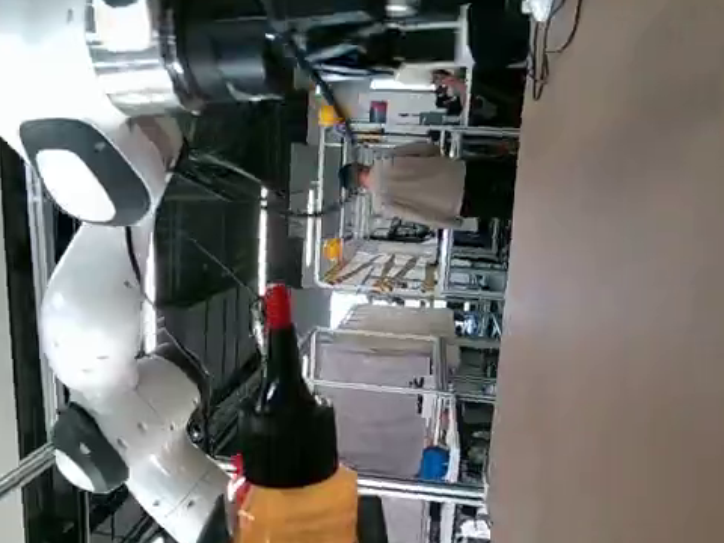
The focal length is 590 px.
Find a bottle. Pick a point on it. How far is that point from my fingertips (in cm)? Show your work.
Where the fingertips would meet: at (303, 517), depth ≈ 15.6 cm
Bottle: at (294, 507), depth ≈ 12.3 cm
Ahead = object depth − fingertip depth = 12.3 − 15.6 = -3.3 cm
Right of the fingertips ≈ 0.0 cm
Down from the fingertips ≈ -1.3 cm
Straight-line distance = √(ahead² + right² + down²) = √((-3.3)² + 0.0² + (-1.3)²) = 3.5 cm
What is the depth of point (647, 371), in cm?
48.4
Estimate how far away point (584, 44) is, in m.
0.761
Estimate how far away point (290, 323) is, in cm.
13.1
